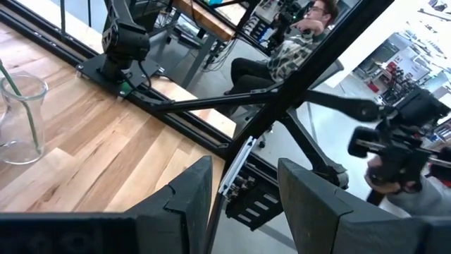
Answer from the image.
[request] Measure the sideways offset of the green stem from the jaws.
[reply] Looks like 27.7 centimeters left.
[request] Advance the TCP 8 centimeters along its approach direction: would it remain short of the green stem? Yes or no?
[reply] Yes
